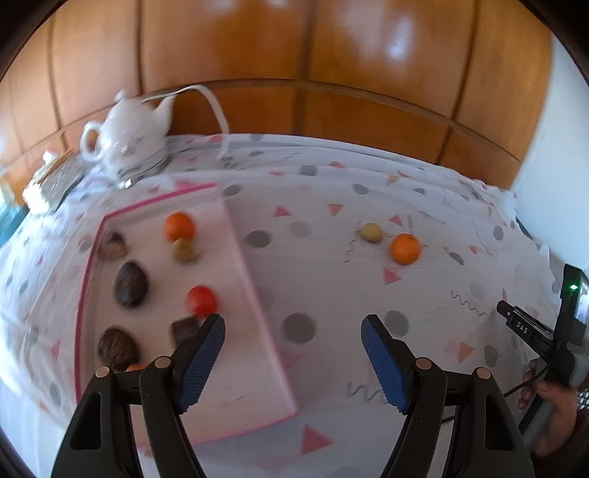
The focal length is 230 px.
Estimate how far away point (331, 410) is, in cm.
15.1
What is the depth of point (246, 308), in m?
0.20
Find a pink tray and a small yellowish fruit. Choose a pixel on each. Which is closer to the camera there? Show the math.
Pink tray: at (235, 294), depth ≈ 21.4 cm
Small yellowish fruit: at (371, 233), depth ≈ 28.6 cm
Depths: 21.4 < 28.6
Answer: pink tray
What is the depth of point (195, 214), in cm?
28.9
